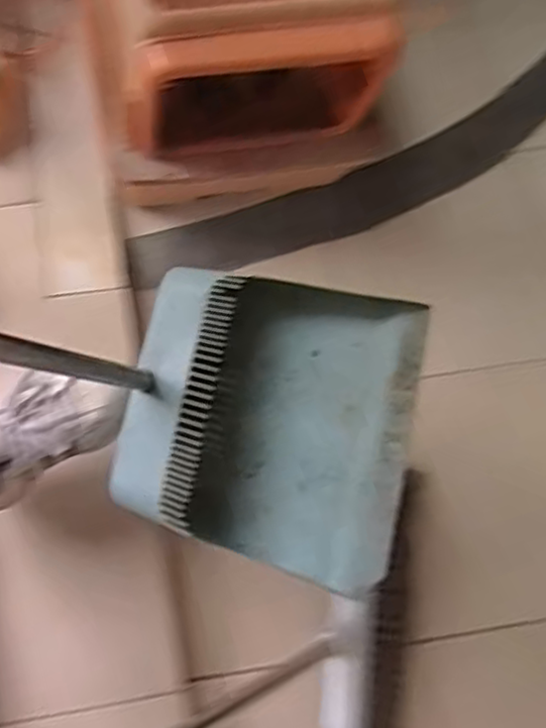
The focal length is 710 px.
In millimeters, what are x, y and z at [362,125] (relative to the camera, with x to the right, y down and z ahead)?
(104, -293, 849)

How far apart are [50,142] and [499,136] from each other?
635 mm

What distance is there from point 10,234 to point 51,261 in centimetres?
6.6

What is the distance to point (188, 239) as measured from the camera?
3.063ft

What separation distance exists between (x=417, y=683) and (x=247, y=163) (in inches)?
24.93

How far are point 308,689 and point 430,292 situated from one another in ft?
1.649

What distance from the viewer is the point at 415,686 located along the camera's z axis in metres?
0.936

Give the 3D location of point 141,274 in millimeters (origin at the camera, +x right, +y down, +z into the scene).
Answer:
(-175, -122, 905)

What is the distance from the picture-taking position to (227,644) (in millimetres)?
849

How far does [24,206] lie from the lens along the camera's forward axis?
34.17 inches

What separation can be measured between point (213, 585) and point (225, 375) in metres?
0.285

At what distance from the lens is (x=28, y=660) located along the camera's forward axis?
2.695 ft

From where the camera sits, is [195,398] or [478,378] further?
[478,378]

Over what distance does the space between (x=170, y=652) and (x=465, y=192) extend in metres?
0.705

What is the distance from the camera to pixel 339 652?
0.822 metres

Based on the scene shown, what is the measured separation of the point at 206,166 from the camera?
2.727ft

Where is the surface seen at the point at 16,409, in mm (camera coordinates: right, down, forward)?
(-260, 42, 695)

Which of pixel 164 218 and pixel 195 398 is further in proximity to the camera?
pixel 164 218

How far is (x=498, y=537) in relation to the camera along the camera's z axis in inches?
38.64

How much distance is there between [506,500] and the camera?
3.237 ft
